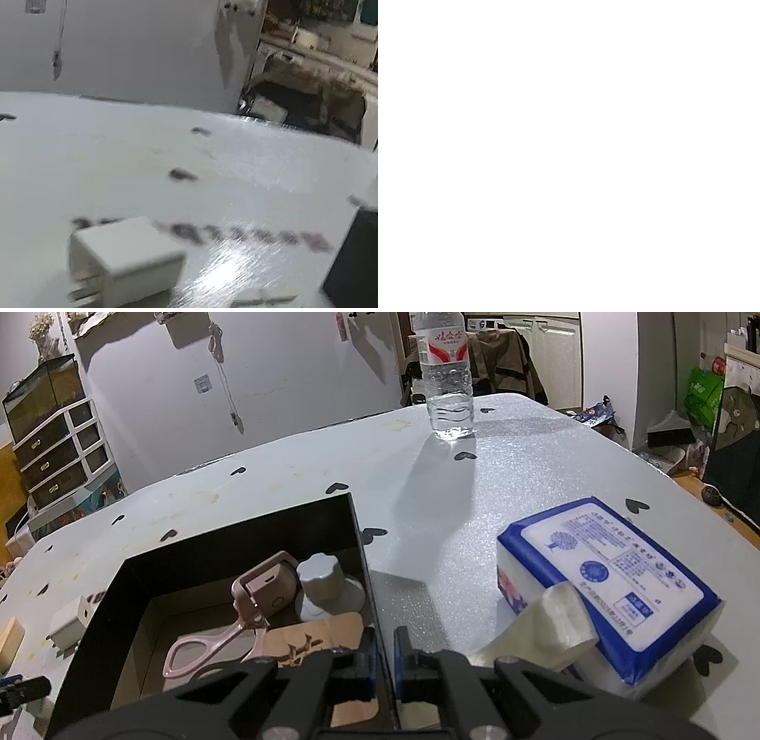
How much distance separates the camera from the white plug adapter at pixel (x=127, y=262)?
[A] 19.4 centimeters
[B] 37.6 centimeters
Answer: A
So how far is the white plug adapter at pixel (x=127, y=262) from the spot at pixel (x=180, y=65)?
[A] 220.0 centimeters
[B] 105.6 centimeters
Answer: B
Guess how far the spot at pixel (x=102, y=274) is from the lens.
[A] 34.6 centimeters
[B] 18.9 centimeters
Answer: B
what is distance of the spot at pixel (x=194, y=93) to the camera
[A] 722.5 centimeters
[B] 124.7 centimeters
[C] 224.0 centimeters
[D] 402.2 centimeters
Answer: B
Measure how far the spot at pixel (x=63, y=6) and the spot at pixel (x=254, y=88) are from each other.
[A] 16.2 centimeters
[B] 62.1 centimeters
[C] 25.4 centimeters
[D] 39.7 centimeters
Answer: B
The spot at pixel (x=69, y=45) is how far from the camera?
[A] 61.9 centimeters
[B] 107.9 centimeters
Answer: B
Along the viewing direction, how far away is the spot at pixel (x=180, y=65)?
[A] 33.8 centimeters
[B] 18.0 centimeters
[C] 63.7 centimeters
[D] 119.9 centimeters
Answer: D
